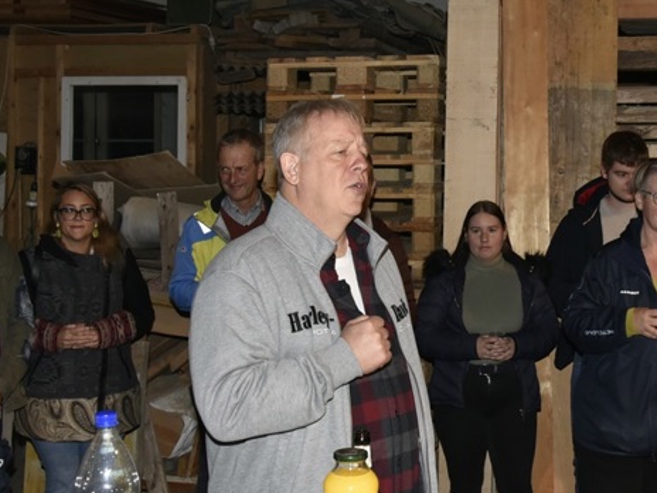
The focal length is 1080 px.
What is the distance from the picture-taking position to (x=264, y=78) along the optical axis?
404 inches

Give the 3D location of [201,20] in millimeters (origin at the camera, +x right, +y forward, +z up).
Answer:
(-1118, 9863, 2033)

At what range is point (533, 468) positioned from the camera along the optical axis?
18.1ft

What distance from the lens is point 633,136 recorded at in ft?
16.5

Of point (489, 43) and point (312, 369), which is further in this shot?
point (489, 43)

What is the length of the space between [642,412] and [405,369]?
1.88m

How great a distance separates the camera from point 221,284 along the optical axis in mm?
2921

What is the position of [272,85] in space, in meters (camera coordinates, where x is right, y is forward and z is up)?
(-0.35, 7.15, 1.05)

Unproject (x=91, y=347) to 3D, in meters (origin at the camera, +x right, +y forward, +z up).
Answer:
(-1.09, 5.42, -0.46)

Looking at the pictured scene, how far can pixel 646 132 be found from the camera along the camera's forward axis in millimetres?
5837

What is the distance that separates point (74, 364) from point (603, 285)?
252cm

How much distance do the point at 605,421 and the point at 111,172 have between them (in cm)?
404

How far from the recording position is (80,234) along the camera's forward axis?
551 centimetres

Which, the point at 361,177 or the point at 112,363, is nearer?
the point at 361,177

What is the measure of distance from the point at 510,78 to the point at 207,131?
192 inches

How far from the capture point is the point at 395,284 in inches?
131

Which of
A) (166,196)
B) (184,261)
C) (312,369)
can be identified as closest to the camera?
(312,369)

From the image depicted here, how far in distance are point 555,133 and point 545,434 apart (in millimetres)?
1598

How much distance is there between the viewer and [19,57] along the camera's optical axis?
33.9 ft

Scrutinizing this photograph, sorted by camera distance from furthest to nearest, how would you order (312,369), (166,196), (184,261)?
1. (166,196)
2. (184,261)
3. (312,369)

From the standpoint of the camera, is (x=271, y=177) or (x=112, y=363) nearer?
(x=112, y=363)

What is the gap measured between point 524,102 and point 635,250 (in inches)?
52.0

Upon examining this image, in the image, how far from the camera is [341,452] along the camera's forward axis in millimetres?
2267
